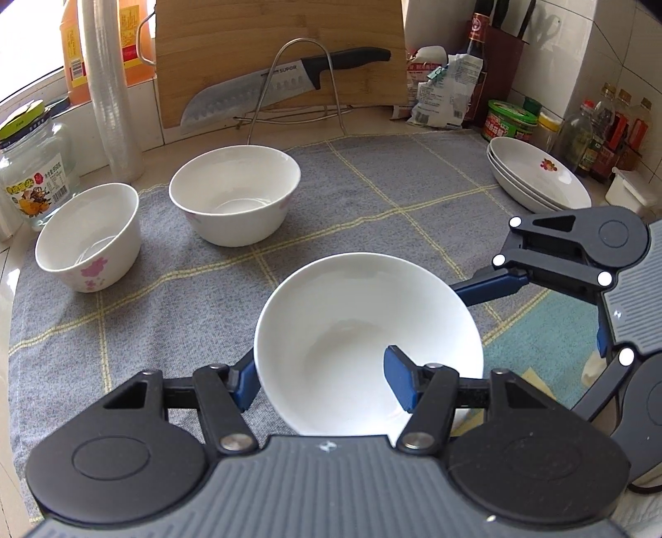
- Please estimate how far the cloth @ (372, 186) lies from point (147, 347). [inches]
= 11.0
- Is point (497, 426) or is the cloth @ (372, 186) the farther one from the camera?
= cloth @ (372, 186)
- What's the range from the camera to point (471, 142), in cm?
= 47.4
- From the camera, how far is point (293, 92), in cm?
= 34.6
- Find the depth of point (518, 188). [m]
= 0.326
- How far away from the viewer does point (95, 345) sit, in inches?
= 7.3
